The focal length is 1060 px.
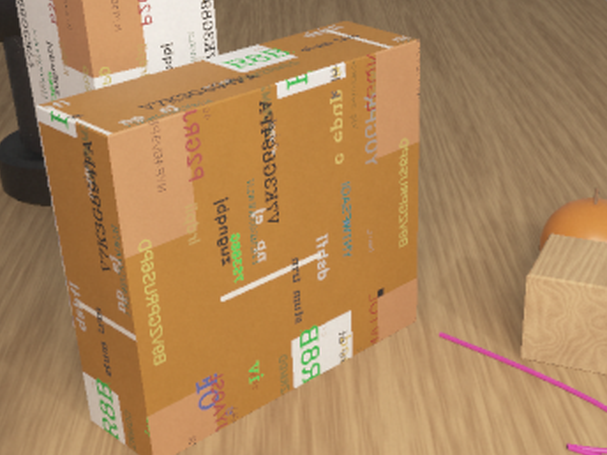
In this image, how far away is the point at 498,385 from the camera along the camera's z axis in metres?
0.564

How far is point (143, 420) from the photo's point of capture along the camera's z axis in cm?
50.6

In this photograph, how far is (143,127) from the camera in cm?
45.3

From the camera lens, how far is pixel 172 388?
508mm

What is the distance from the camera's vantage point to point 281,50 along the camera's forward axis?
0.543 metres

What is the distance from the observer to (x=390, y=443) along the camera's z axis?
523 millimetres

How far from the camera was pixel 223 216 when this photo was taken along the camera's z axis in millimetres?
498

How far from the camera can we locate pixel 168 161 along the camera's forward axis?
18.38 inches
